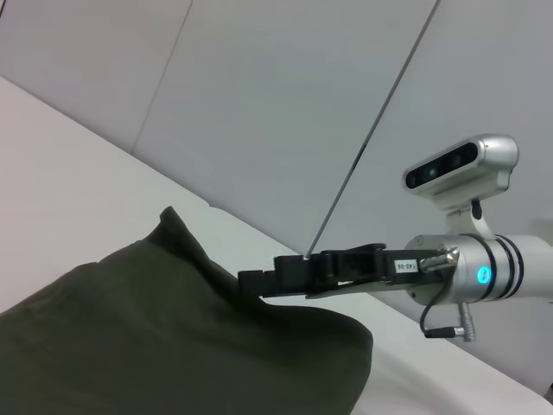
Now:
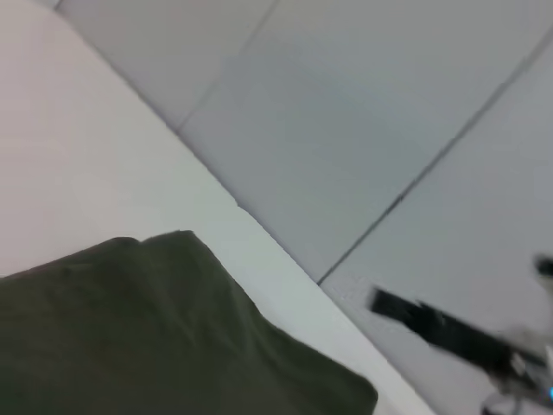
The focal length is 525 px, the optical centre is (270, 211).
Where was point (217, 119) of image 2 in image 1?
[166, 128]
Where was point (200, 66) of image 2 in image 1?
[135, 80]
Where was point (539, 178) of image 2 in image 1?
[488, 94]
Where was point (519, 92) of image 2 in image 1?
[445, 16]
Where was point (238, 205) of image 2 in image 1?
[211, 205]
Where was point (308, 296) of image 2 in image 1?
hidden
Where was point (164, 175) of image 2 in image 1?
[124, 196]
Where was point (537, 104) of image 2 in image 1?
[466, 23]
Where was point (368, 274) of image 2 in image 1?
[352, 235]
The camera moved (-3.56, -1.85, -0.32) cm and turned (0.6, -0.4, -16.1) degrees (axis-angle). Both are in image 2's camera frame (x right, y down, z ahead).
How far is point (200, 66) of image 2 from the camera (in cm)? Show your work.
In image 1: (135, 80)
Lens distortion: small
With the camera's turn undone = (135, 80) rotated by (-0.6, 0.4, 16.1) degrees = (180, 54)
Disparity in x = 180 - 200 = -20 px
Pixels from centre = 180 - 270 = -90 px
Depth = (focal length * move right - pixels from centre * move ahead) / disparity = (525 * (-3.56) - (-90) * (-0.32)) / (-20) = (-1869 - 28.8) / (-20) = -1897.8 / (-20) = 94.9 cm
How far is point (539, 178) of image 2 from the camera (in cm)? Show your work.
In image 1: (488, 94)
Lens distortion: small
With the camera's turn undone = (488, 94) rotated by (-0.6, 0.4, 16.1) degrees = (515, 165)
Disparity in x = 515 - 539 = -24 px
Pixels from centre = 515 - 270 = 245 px
Depth = (focal length * move right - pixels from centre * move ahead) / disparity = (525 * (-3.56) - 245 * (-0.32)) / (-24) = (-1869 - (-78.4)) / (-24) = -1790.6 / (-24) = 74.6 cm
